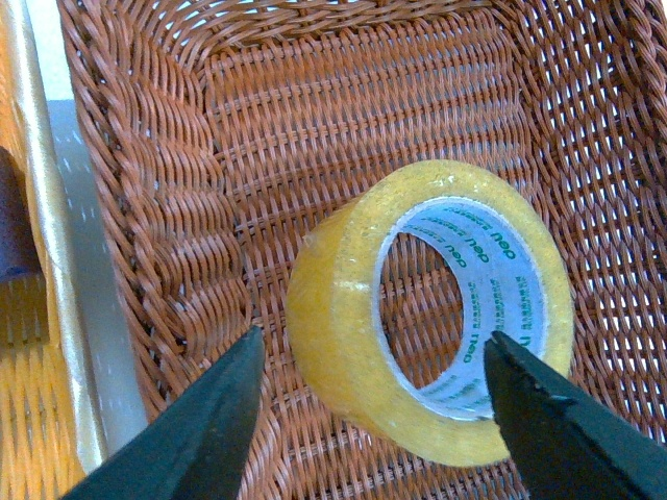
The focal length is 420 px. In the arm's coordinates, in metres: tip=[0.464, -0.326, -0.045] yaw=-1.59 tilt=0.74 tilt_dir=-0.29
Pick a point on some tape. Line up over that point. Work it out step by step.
Tape: pixel (344, 313)
Spot straight below the gripper: (328, 339)
Error right in the picture ≈ 0.005 m
Error up in the picture ≈ 0.009 m
Picture right, in the arm's axes = (cos(yaw), sin(yaw)) = (cos(-1.59), sin(-1.59)) = (-0.019, -1.000)
Picture up, in the arm's axes = (-sin(yaw), cos(yaw)) = (1.000, -0.019)
Move = error right × picture right + error up × picture up = 0.005 × (-0.019, -1.000) + 0.009 × (1.000, -0.019) = (0.009, -0.005) m
New position = tip + move = (0.464, -0.326) + (0.009, -0.005) = (0.473, -0.331) m
Length of the move = √(0.009² + (-0.005)²) = 0.010 m
Lined up before the move (within 0.02 m)? 0.010 < 0.02, so yes
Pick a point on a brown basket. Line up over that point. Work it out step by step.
Brown basket: pixel (312, 104)
Spot straight below the gripper: (328, 339)
Error right in the picture ≈ 0.003 m
Error up in the picture ≈ 0.117 m
Picture right, in the arm's axes = (cos(yaw), sin(yaw)) = (cos(-1.59), sin(-1.59)) = (-0.019, -1.000)
Picture up, in the arm's axes = (-sin(yaw), cos(yaw)) = (1.000, -0.019)
Move = error right × picture right + error up × picture up = 0.003 × (-0.019, -1.000) + 0.117 × (1.000, -0.019) = (0.117, -0.005) m
New position = tip + move = (0.464, -0.326) + (0.117, -0.005) = (0.581, -0.331) m
Length of the move = √(0.117² + (-0.005)²) = 0.117 m
Lined up before the move (within 0.02 m)? 0.117 ≥ 0.02, so no
